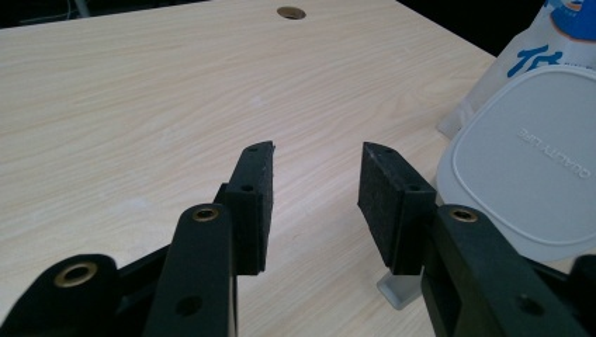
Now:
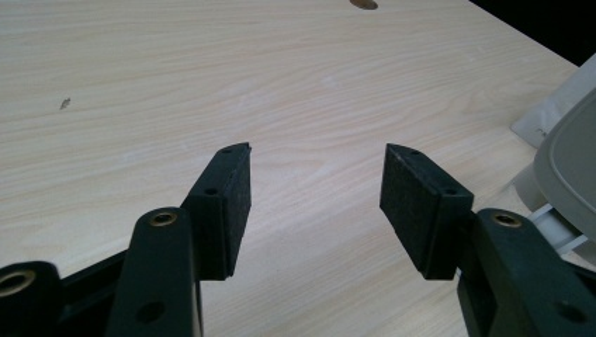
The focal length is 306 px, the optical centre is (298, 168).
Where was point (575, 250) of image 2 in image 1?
hidden
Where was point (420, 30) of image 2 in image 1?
[348, 35]
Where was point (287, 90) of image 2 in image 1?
[212, 117]
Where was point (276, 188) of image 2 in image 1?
hidden
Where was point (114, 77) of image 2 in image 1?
[19, 126]
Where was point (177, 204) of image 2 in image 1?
hidden
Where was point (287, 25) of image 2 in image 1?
[212, 46]
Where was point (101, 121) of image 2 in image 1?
[4, 179]
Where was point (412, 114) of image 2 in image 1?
[341, 125]
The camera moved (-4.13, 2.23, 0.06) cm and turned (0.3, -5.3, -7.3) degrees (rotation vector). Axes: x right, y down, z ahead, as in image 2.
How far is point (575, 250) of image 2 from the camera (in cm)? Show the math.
Same point in image 1: hidden, so can't triangulate
Depth by eye ≈ 16.2 cm
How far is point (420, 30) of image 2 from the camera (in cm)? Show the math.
Same point in image 1: (348, 35)
Lens distortion: small
Without the rotation = (348, 35) rotated by (-0.3, 5.3, 7.3) degrees = (394, 43)
Parallax in x = 394 - 420 = -26 px
Pixels from centre = 394 - 298 = 96 px
Depth = (focal length × move right - pixels from centre × move ahead) / parallax = (306 × (-4.13) - 96 × 0.06) / (-26) = (-1263.78 - 5.76) / (-26) = -1269.54 / (-26) = 48.8 cm
